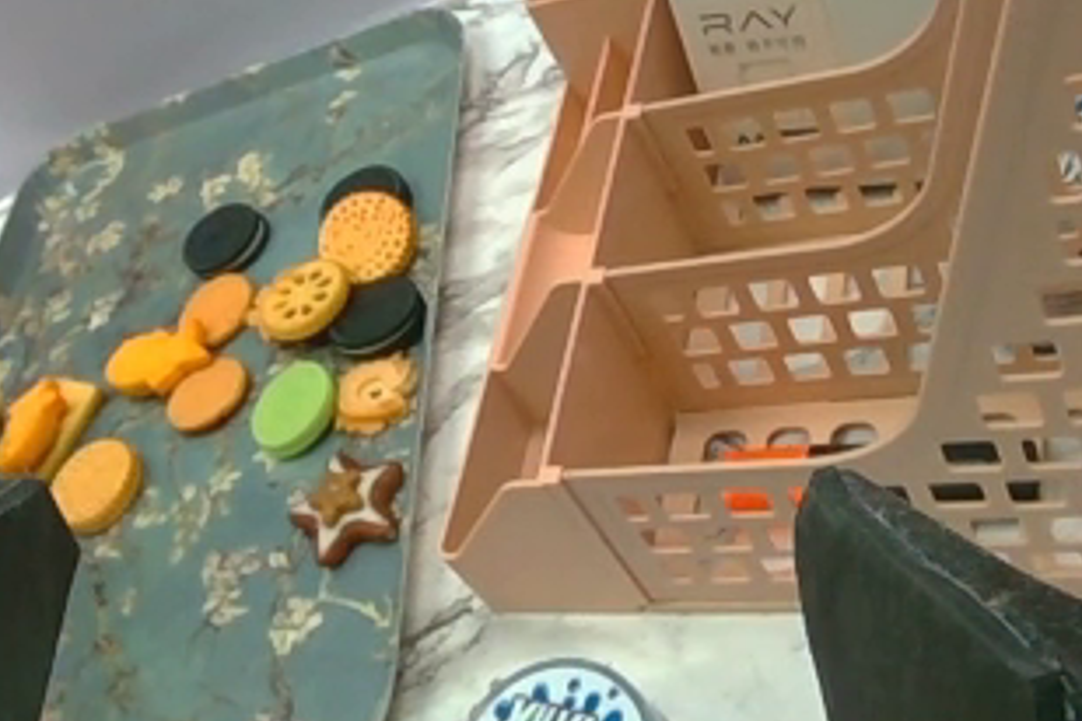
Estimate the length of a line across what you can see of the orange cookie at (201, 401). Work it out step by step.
Actual size ≈ 4.3 cm
Opposite edges: (170, 423), (246, 372)
Apparent size = sqrt((246 - 170)^2 + (423 - 372)^2) = 92 px
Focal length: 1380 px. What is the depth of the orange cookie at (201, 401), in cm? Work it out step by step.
Distance from the camera = focal length * actual size / apparent size = 1380 * 4.3 / 92 = 64.5 cm
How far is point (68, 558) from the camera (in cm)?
15.2
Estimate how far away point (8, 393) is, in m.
0.74
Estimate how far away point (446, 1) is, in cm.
78.7
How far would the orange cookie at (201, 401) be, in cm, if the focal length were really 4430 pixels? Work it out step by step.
Distance from the camera = focal length * actual size / apparent size = 4430 * 4.3 / 92 = 207.1 cm
